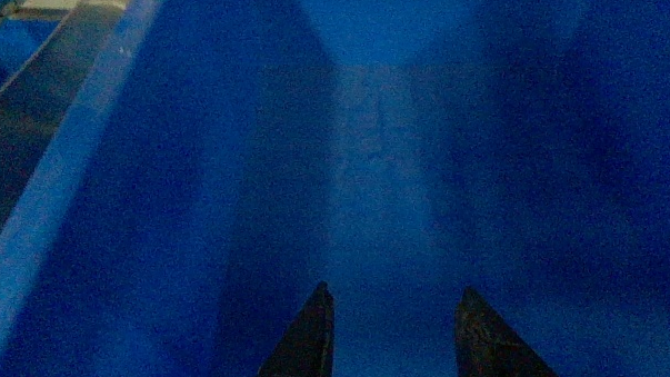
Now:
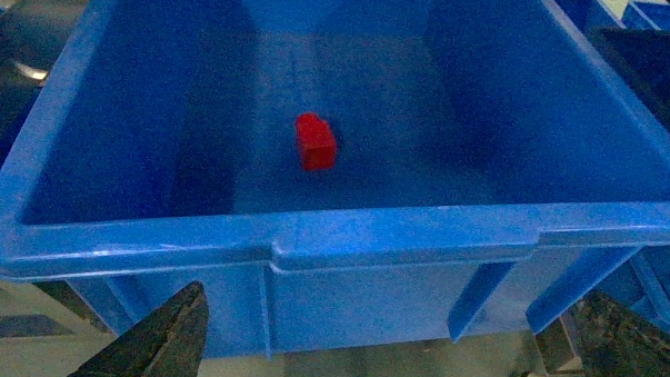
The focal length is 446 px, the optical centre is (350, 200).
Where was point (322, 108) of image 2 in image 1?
[422, 190]
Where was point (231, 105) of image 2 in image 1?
[297, 184]
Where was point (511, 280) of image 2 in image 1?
out of view
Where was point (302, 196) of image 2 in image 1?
[396, 351]
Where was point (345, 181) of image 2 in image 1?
hidden
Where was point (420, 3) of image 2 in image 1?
[564, 22]
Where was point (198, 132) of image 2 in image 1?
[251, 233]
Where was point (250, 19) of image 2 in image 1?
[324, 47]
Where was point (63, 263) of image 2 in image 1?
out of view
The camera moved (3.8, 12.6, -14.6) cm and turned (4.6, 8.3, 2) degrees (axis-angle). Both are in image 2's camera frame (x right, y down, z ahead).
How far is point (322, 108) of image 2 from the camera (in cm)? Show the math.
In image 1: (422, 190)
Lens distortion: small
With the camera's turn undone = (422, 190) rotated by (-4.6, -8.3, -2) degrees = (357, 224)
Parallax in y = 224 - 108 = 116 px
Pixels from centre = 224 - 200 = 24 px
Depth = (focal length × move down - pixels from centre × move ahead) / parallax = (446 × 12.6 - 24 × (-14.6)) / 116 = (5619.6 - (-350.4)) / 116 = 5970 / 116 = 51.5 cm
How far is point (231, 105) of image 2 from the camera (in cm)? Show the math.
In image 1: (297, 184)
Lens distortion: small
With the camera's turn undone = (297, 184) rotated by (-4.6, -8.3, -2) degrees = (230, 223)
Parallax in y = 223 - 105 = 118 px
Pixels from centre = 223 - 200 = 23 px
Depth = (focal length × move down - pixels from centre × move ahead) / parallax = (446 × 12.6 - 23 × (-14.6)) / 118 = (5619.6 - (-335.8)) / 118 = 5955.4 / 118 = 50.5 cm
